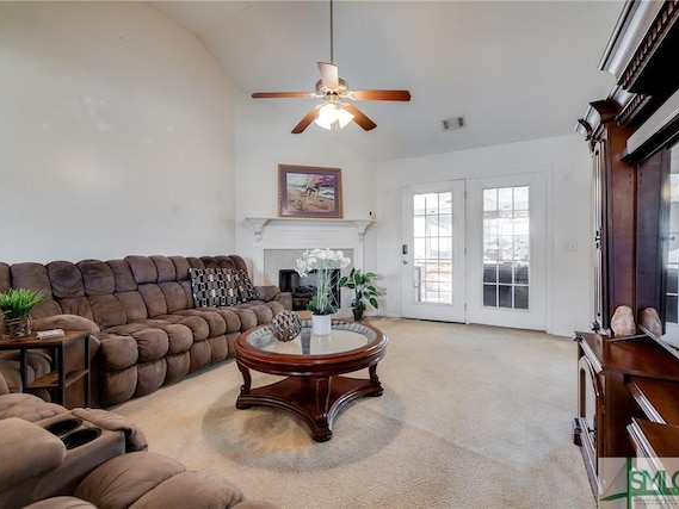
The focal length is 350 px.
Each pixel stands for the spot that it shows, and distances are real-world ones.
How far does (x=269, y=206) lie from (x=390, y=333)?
90.4 inches

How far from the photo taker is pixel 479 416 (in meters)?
2.19

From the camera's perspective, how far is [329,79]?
2.37 metres

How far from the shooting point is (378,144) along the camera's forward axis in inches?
194

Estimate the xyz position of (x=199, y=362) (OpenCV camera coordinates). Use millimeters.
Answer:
(-1156, 899, 2903)

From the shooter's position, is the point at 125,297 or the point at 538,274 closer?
the point at 125,297

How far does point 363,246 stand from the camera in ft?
17.3

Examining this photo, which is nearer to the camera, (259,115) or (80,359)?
(80,359)

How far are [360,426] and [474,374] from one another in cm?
128

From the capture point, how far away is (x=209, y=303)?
363 centimetres

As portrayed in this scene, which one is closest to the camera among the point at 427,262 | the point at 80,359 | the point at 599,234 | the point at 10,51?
the point at 599,234

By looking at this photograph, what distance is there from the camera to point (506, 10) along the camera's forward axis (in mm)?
2752

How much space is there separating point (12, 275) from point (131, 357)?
3.39 ft

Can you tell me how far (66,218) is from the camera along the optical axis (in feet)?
9.80

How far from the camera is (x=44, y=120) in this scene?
112 inches

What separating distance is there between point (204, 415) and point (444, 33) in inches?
140

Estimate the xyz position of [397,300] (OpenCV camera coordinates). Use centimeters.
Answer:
(87, 70, 525)

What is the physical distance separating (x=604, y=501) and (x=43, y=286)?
350cm

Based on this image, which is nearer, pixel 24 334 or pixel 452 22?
pixel 24 334

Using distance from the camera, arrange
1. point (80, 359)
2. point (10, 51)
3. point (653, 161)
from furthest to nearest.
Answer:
point (10, 51) → point (80, 359) → point (653, 161)

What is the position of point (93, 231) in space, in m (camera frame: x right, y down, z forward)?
(-2.23, -0.20, 3.18)

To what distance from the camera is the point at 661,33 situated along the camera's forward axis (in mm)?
986

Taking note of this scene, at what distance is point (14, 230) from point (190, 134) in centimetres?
196
